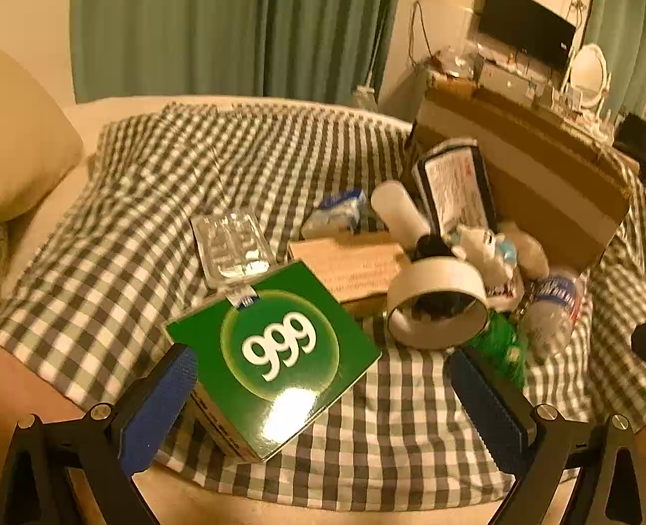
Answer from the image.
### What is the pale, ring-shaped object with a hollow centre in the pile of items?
A roll of tape.

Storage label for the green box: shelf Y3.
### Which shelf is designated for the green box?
The green box is designated for shelf Y3.

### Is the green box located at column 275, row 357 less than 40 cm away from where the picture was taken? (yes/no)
Yes

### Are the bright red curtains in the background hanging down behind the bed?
The curtains hanging behind the bed are green, not bright red.

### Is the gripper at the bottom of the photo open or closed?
It is open.

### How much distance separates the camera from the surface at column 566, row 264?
About 29.3 cm

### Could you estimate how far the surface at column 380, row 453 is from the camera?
About 18.4 cm

